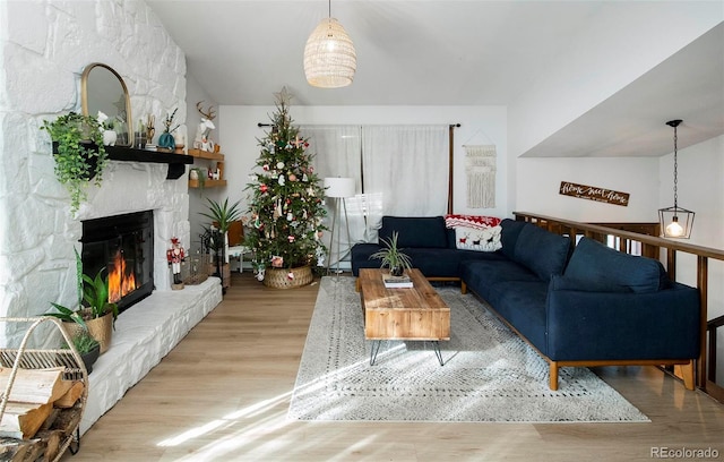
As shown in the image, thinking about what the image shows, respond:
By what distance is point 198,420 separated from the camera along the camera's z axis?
2.15 m

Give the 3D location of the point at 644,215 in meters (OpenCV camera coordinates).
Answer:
(3.61, -0.20, 5.42)

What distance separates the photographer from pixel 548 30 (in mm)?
3857

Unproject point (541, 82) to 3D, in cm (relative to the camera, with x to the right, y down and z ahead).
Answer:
(196, -162, 463)

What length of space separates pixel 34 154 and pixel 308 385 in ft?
6.35

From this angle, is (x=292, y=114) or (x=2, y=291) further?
(x=292, y=114)

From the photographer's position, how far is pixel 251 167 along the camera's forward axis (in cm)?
572

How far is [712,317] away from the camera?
4605mm

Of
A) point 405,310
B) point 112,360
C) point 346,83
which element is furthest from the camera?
point 346,83

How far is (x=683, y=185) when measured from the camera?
505 cm

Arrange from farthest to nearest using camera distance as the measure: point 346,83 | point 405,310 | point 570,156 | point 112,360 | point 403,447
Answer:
point 570,156 > point 346,83 > point 405,310 > point 112,360 > point 403,447

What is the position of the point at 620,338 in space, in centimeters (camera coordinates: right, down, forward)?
(146, 60, 239)

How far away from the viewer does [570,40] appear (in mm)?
3951

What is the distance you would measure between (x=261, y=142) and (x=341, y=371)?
371 cm

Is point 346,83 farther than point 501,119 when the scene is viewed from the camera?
No

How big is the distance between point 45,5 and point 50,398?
2.04 metres

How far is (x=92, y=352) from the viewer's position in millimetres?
2135

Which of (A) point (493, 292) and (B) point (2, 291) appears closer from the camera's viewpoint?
(B) point (2, 291)

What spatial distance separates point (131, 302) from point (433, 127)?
13.5 feet

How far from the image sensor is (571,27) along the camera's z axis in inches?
149

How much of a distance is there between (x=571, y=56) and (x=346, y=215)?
3.10 meters

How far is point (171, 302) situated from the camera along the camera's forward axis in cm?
335

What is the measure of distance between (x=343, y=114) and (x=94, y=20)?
3.29 m
